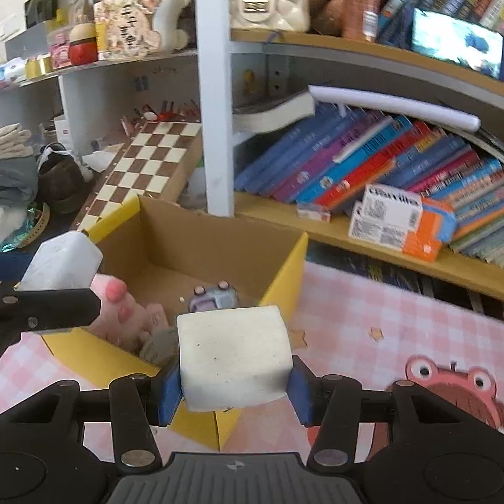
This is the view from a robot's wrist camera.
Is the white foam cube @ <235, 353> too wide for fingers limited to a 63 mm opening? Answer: no
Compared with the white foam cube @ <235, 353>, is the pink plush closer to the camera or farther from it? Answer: farther
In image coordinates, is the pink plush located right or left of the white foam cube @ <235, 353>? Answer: left
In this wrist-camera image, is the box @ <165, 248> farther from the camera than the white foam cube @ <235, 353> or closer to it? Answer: farther
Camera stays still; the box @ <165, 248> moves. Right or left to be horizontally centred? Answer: right
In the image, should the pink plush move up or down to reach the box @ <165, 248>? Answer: up
